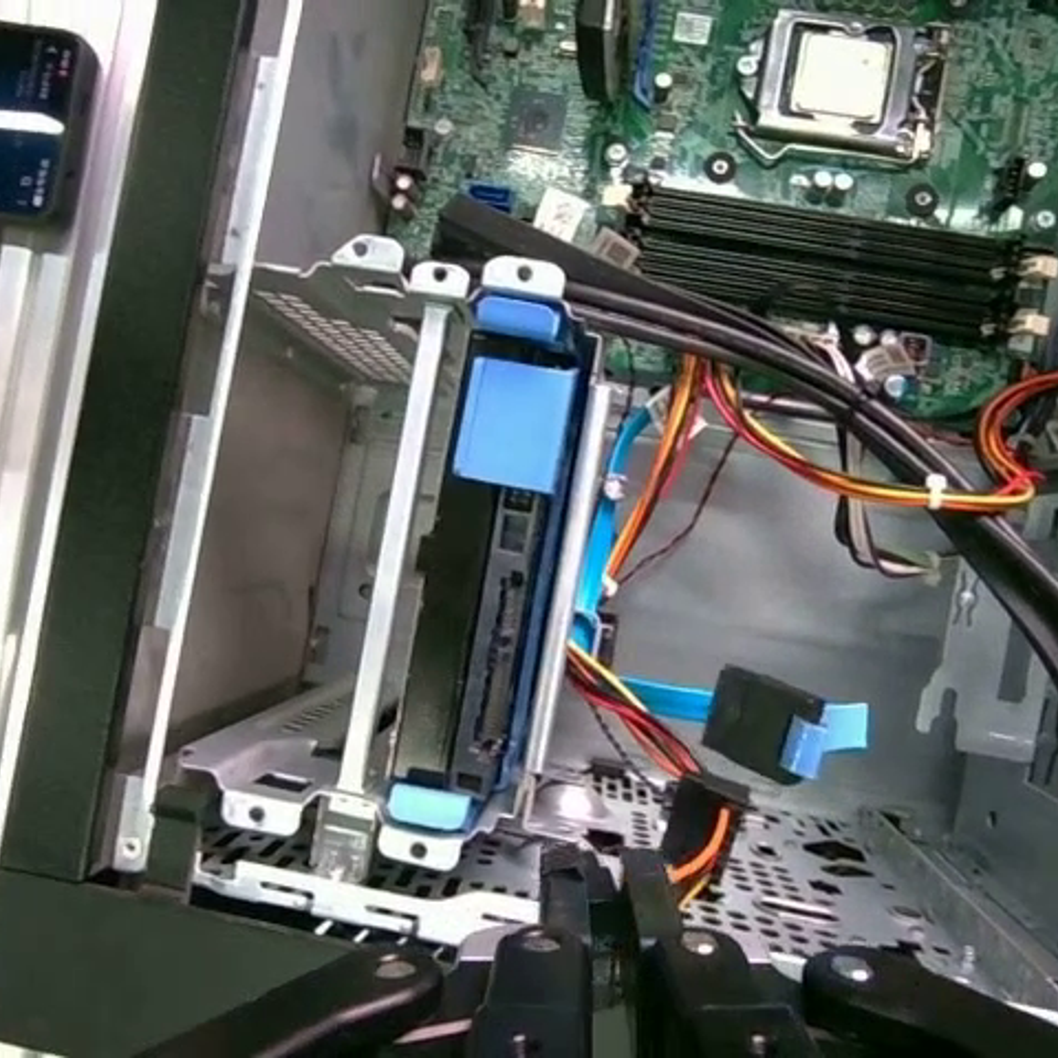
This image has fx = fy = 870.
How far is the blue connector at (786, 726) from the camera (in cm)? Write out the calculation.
Physical size: about 1.5 cm
Endpoints: (771, 779), (798, 689)
Apparent size = sqrt((798 - 771)^2 + (779 - 689)^2) = 94 px
Distance from the camera = focal length * physical size / apparent size = 870 * 1.5 / 94 = 13.9 cm
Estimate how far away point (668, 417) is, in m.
0.268
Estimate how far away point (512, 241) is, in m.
0.261
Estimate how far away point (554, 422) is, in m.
0.186
